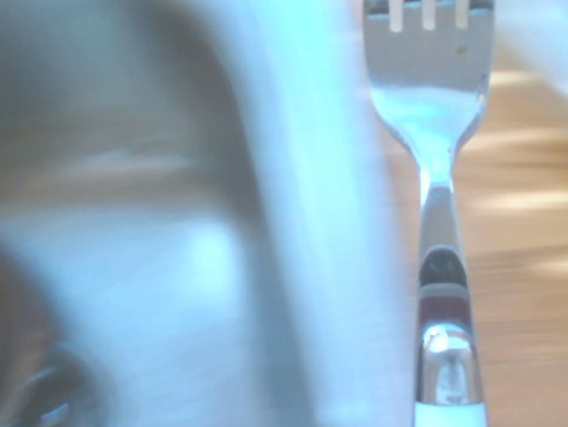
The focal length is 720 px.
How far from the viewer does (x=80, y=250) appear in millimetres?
485

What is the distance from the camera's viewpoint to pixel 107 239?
486 millimetres

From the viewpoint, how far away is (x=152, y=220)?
0.487m

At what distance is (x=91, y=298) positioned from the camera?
0.481 metres

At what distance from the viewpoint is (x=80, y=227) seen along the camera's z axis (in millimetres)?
487

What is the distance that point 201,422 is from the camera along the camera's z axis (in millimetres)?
463

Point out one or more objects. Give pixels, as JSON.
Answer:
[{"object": "white-handled fork", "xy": [444, 244]}]

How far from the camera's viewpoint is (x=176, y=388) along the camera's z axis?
46.9cm

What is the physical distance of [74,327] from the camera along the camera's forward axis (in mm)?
478
